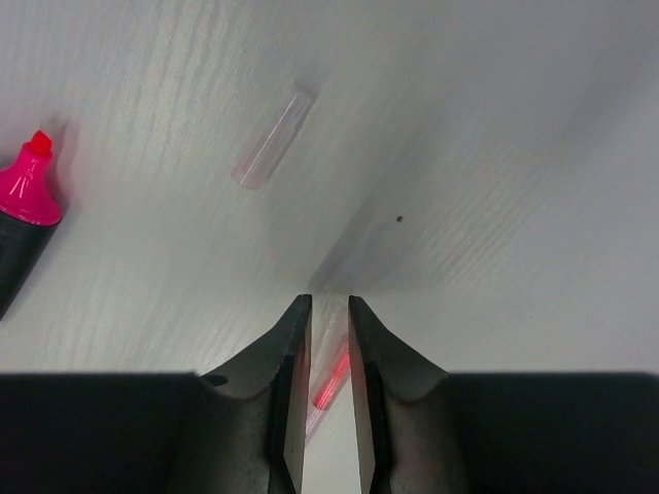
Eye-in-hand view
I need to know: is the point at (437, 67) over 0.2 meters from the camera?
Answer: no
